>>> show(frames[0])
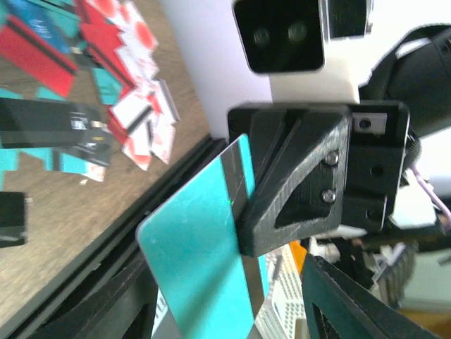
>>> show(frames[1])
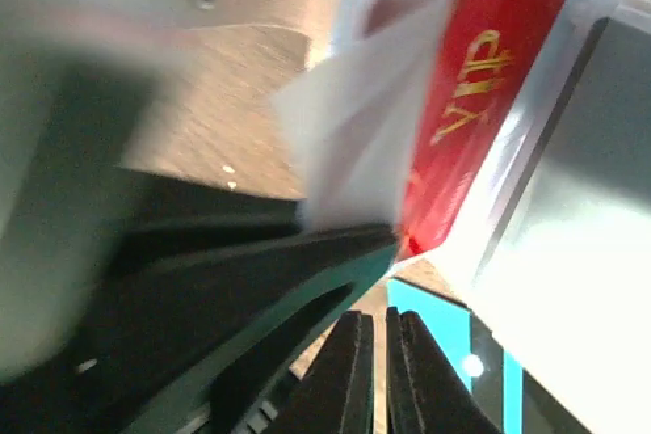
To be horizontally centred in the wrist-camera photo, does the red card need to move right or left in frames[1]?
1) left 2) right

1) left

